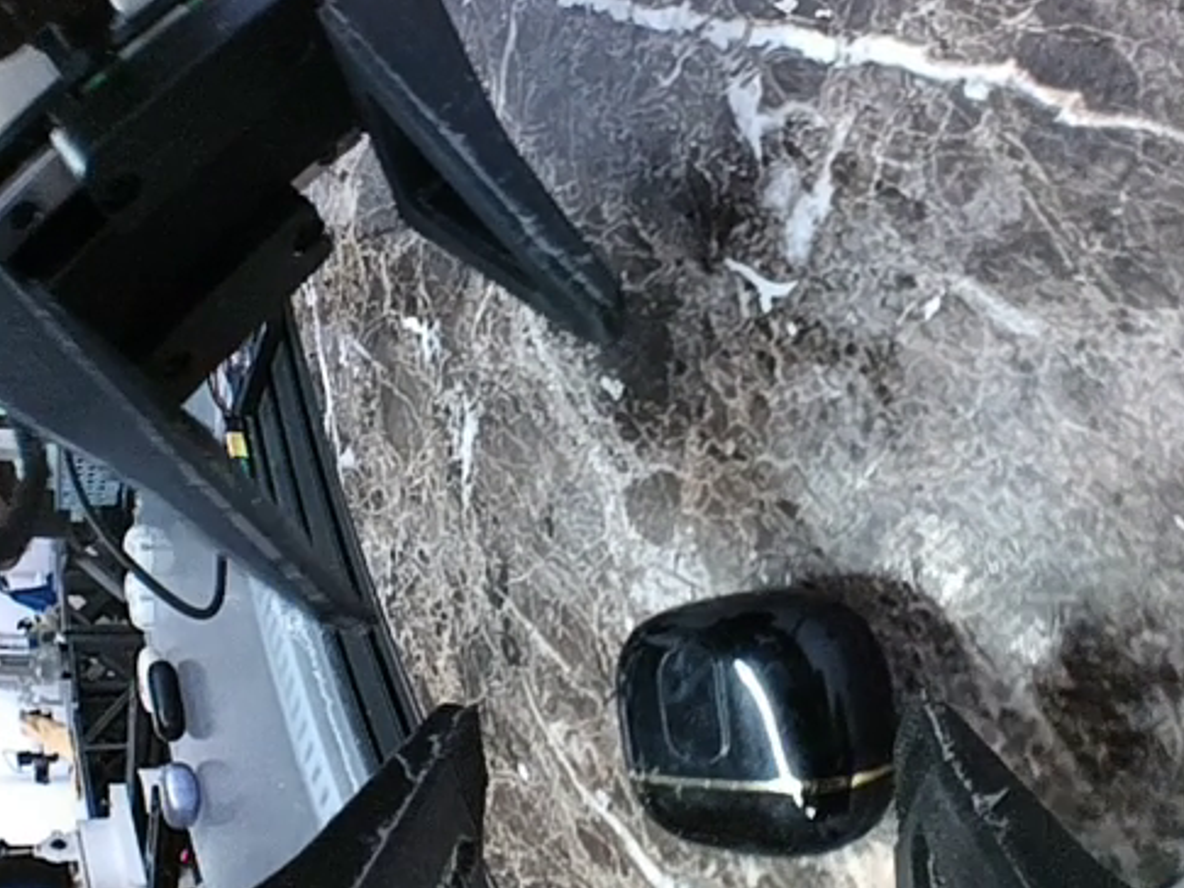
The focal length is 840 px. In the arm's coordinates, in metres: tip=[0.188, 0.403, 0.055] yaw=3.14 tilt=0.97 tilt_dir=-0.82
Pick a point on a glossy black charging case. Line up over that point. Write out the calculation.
Glossy black charging case: at (755, 701)
Going straight down, the gripper lands at: (805, 712)
Offset right in the picture ≈ -0.007 m
Offset up in the picture ≈ 0.001 m
Picture right, in the arm's axes = (cos(yaw), sin(yaw)) = (cos(3.14), sin(3.14)) = (-1.000, 0.002)
Picture up, in the arm's axes = (-sin(yaw), cos(yaw)) = (-0.002, -1.000)
Move = offset right · picture right + offset up · picture up = -0.007 · (-1.000, 0.002) + 0.001 · (-0.002, -1.000) = (0.007, -0.001) m
New position = tip + move = (0.188, 0.403) + (0.007, -0.001) = (0.195, 0.402) m
Distance to move = √(0.007² + (-0.001)²) = 0.007 m
Lined up before moving (within 0.02 m)? 0.007 < 0.02, so yes
